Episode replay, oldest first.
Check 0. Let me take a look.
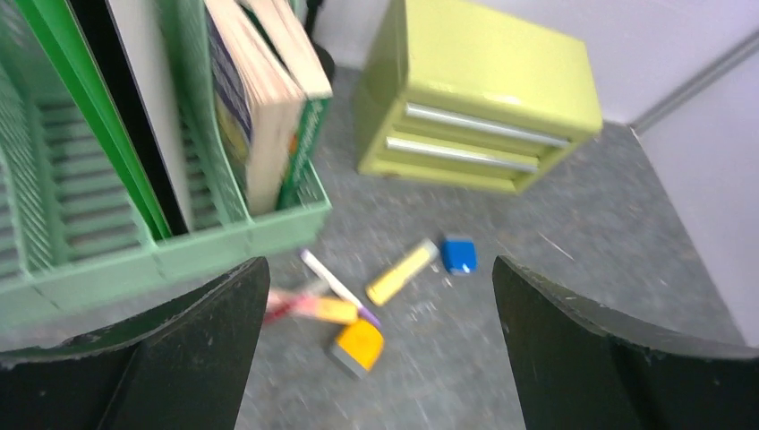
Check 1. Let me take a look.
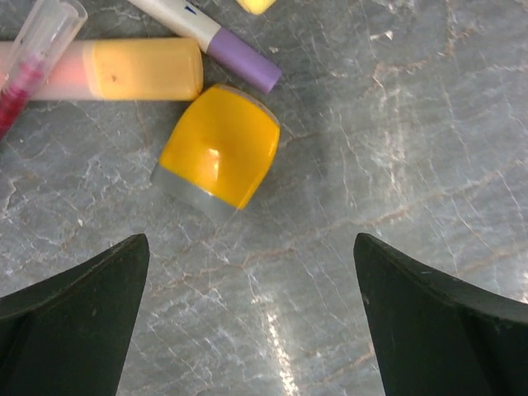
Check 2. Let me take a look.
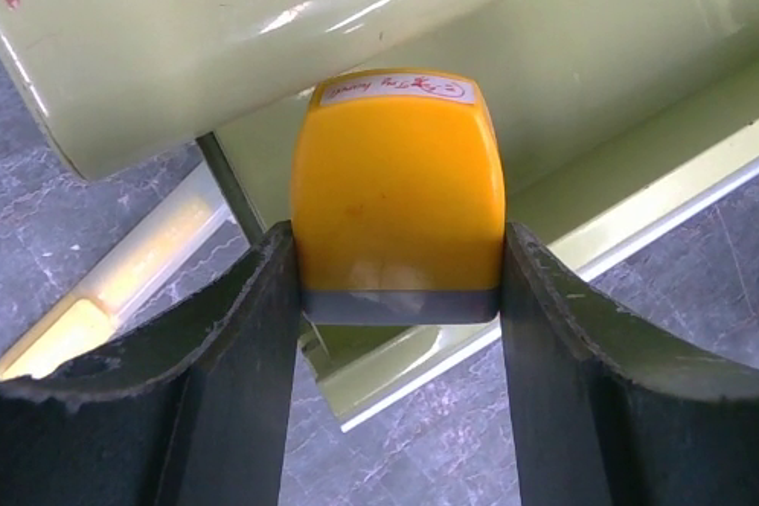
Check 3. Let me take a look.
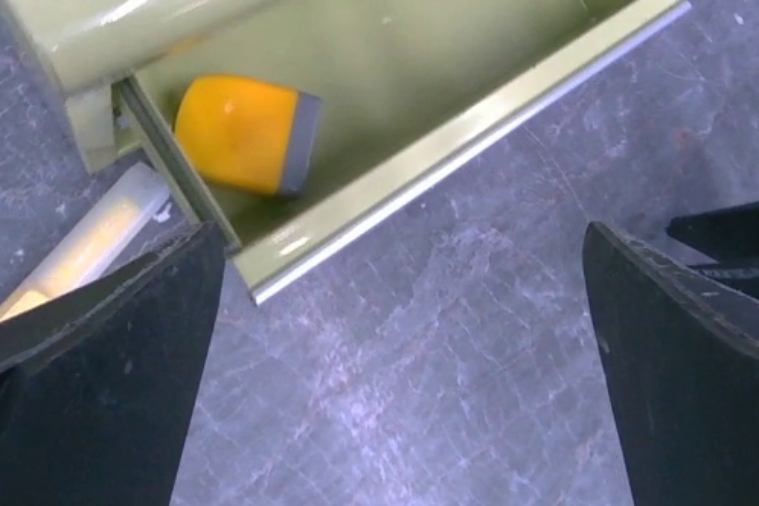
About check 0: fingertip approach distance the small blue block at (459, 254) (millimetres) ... 204
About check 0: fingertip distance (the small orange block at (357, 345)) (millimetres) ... 283
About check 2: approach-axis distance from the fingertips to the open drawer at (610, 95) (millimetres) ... 94
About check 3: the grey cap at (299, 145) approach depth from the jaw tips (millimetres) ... 87
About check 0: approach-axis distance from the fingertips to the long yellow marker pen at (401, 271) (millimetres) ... 169
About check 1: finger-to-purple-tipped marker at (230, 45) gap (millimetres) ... 80
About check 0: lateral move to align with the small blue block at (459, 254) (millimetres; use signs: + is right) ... 99
